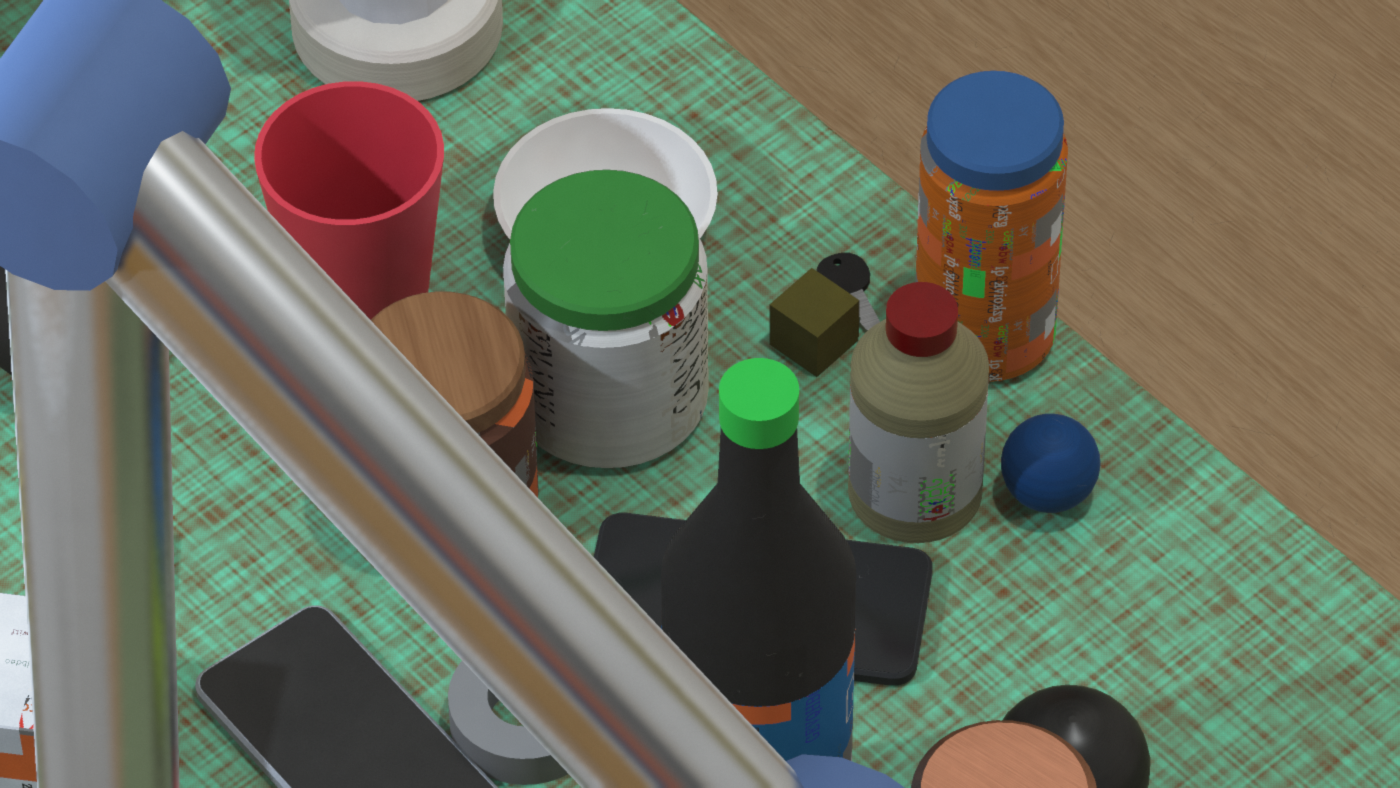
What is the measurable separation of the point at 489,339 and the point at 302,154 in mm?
156

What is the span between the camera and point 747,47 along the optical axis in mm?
3826

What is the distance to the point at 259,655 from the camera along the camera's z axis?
2431 millimetres

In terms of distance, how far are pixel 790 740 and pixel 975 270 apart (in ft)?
0.951

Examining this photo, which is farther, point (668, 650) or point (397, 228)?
point (397, 228)

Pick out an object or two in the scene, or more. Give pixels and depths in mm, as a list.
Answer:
- bottle [917, 419]: 2409 mm

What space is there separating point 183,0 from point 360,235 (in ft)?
0.860

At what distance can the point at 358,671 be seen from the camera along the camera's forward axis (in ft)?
7.959

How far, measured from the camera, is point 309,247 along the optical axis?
2.473m

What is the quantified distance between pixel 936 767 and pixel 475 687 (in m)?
0.233

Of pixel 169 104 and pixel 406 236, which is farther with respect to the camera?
pixel 406 236

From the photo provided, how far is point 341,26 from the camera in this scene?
2617mm

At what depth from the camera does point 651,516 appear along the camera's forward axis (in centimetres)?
247.6

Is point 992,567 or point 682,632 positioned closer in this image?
point 682,632

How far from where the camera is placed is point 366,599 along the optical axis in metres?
2.459

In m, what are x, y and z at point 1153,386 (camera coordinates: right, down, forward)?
(0.287, -0.005, 3.645)

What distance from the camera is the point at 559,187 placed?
245.9cm

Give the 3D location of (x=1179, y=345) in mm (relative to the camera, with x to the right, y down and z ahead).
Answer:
(305, -31, 3666)
